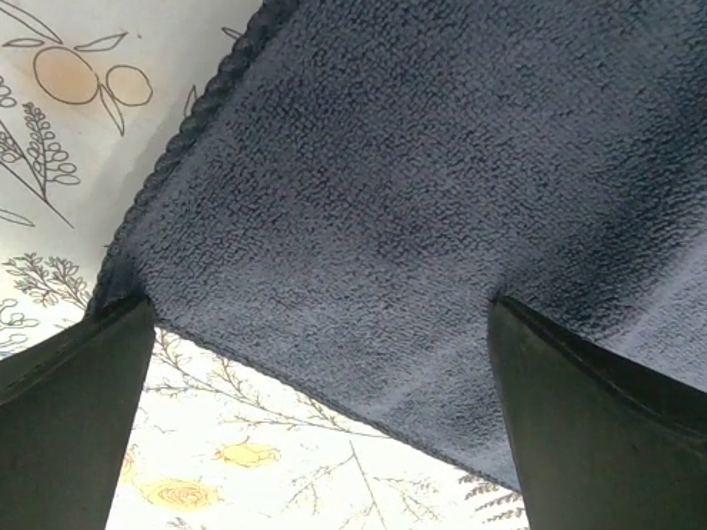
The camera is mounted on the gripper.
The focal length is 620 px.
Operator: Is the gripper lined up with the grey cloth at (577,109) to within 5 cm?
Robot: nope
Operator: Along the line the hand is pointing, how far ahead of the fingertips does the grey cloth at (577,109) lie in centimetres?
Robot: 1.1
